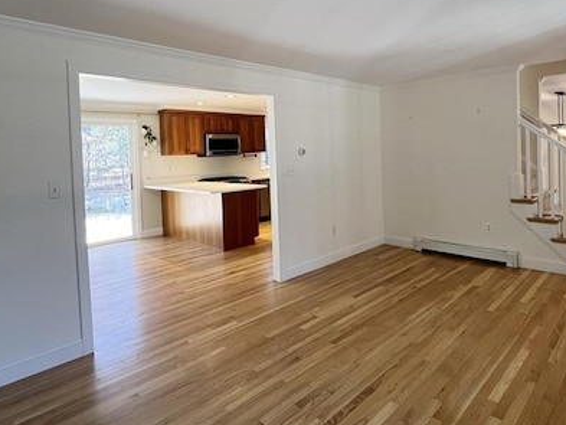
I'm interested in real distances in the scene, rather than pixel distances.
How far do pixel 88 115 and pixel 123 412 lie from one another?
5.38 meters

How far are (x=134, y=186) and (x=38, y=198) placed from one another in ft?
14.0

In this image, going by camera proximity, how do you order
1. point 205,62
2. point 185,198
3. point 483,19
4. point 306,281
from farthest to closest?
point 185,198, point 306,281, point 205,62, point 483,19

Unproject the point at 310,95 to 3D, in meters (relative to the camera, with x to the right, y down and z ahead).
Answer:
(0.35, -1.44, 4.49)

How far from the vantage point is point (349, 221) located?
17.0ft

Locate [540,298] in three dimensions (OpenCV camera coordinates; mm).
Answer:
(2400, 792, 3380)

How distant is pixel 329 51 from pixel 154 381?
9.83 ft

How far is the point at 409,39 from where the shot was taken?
10.4 ft

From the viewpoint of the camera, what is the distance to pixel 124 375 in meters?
2.85

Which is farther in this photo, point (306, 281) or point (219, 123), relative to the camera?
point (219, 123)

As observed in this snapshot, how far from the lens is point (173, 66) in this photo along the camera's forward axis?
334 centimetres

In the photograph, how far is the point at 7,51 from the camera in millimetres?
2639

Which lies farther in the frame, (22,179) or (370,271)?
(370,271)

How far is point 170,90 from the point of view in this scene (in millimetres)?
4898

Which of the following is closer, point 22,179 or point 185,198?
point 22,179

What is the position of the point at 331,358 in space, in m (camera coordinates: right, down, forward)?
(0.36, 0.99, 2.78)

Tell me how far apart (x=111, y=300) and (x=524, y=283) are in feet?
14.0

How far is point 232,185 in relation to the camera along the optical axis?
660cm

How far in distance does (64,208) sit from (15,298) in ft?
2.12

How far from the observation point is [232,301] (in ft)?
12.9

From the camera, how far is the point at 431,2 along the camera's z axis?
2.36 m

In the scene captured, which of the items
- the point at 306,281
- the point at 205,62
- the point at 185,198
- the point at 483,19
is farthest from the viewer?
the point at 185,198

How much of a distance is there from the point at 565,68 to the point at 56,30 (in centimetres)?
557
